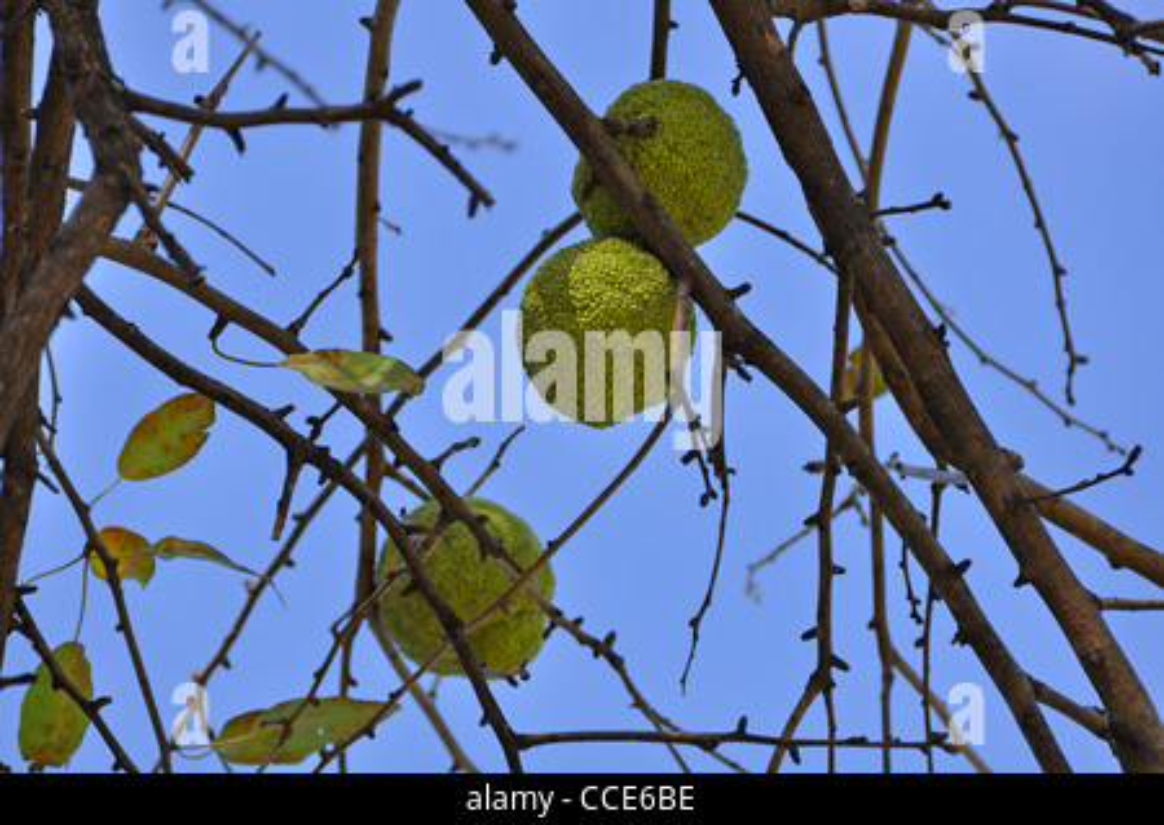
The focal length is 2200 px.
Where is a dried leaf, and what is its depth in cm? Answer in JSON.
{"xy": [303, 733], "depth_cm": 130.9}
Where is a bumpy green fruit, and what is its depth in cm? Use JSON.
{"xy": [601, 329], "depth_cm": 134.5}
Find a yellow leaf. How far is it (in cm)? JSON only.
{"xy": [355, 371], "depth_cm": 118.4}
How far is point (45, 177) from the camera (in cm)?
124.9
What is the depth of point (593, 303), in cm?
134.5
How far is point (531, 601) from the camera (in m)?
1.645
